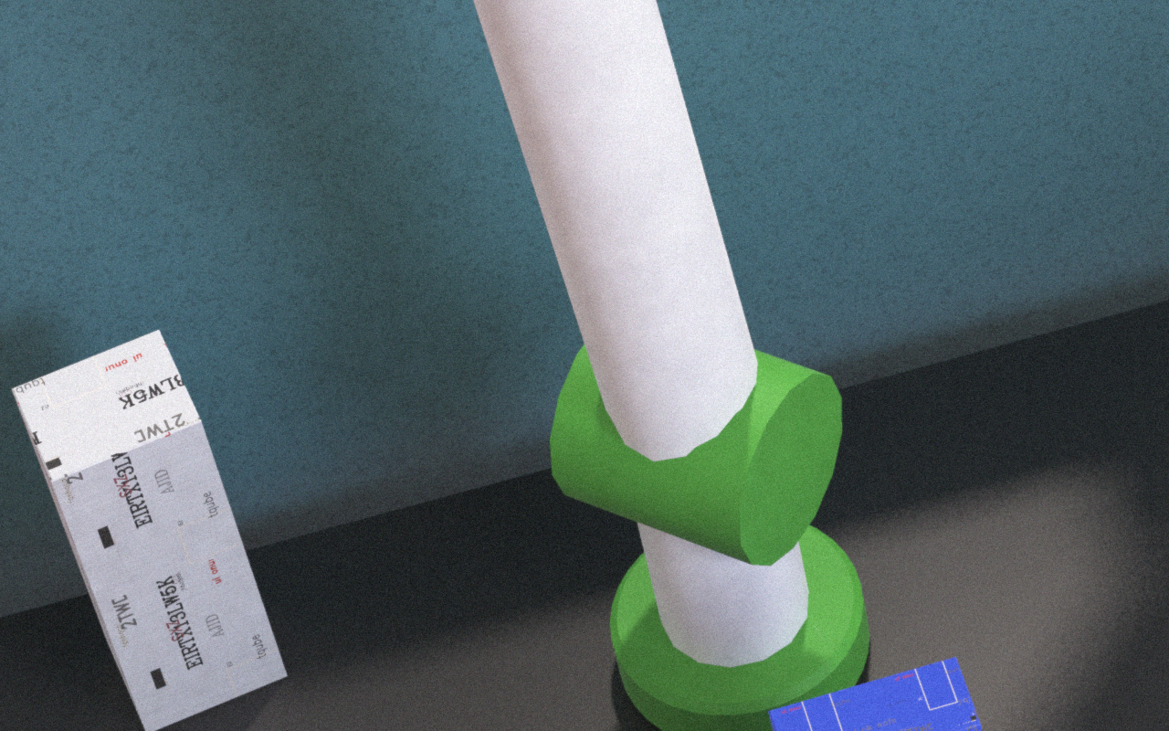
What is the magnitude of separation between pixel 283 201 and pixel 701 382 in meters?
0.293

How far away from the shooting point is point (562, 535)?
2547 mm

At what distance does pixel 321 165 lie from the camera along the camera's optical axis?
2457 mm

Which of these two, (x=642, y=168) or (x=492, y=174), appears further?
(x=492, y=174)

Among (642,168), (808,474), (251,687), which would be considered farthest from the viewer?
(251,687)

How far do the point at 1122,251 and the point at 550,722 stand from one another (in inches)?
15.96

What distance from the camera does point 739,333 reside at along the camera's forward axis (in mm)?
2279

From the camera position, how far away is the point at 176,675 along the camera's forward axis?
2.484 metres

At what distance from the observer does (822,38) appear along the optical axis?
2.466 metres

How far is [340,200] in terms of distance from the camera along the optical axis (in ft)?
8.126

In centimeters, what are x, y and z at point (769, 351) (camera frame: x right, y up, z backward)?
(9.5, 0.7, -262.4)

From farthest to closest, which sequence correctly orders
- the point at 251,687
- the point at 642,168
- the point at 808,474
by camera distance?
the point at 251,687
the point at 808,474
the point at 642,168

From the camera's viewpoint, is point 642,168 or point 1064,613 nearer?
point 642,168

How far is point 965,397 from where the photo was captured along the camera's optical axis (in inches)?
100.92

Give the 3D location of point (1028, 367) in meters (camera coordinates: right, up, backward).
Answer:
(0.225, -0.001, -2.569)

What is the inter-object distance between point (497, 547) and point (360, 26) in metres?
0.300

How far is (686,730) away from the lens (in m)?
2.439

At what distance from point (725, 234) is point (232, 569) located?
0.310m

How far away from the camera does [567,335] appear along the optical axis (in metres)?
2.583

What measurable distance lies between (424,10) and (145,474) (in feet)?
0.835

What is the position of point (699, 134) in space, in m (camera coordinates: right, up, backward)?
(0.056, 0.113, -2.496)

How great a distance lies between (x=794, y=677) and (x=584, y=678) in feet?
0.390
